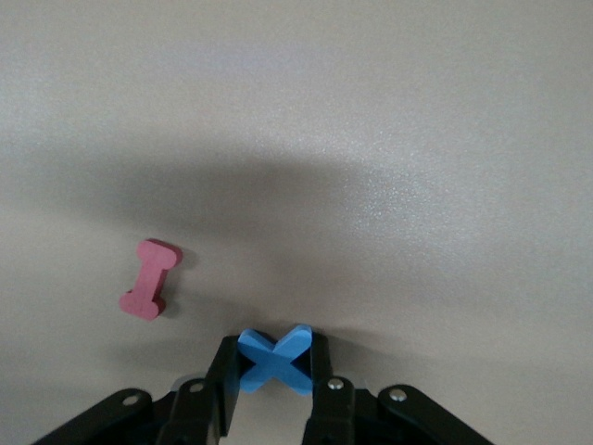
the surface at [265, 84] distance from viewpoint (cm): 14.2
depth to the surface at [561, 94] (cm): 14.0
the surface at [389, 272] depth (cm): 14.9
the surface at [492, 101] distance to camera (cm): 14.1
camera range to the surface at [149, 46] (cm): 14.1
the surface at [555, 334] z-depth (cm): 15.1
the surface at [447, 159] depth estimate (cm): 14.4
